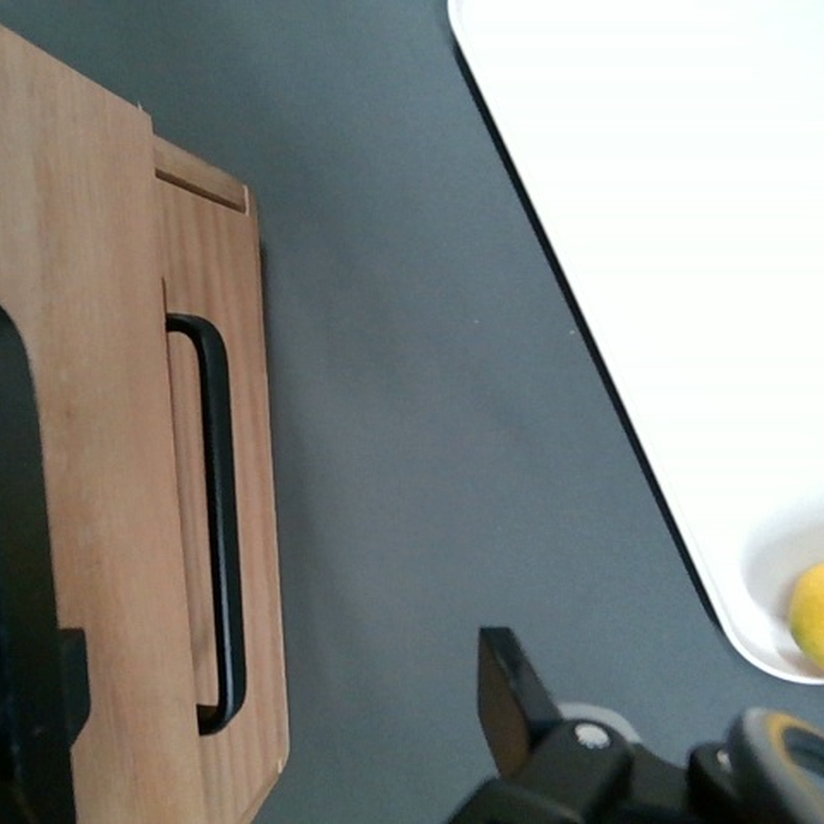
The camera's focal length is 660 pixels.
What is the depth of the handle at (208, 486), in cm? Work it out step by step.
True size: about 16.3 cm
Edges: (195, 316), (227, 723)
Apparent size = sqrt((227 - 195)^2 + (723 - 316)^2) = 408 px
Depth = focal length * true size / apparent size = 660 * 16.3 / 408 = 26.4 cm
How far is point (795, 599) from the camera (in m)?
0.286
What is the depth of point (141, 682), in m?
0.196
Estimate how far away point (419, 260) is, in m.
0.353
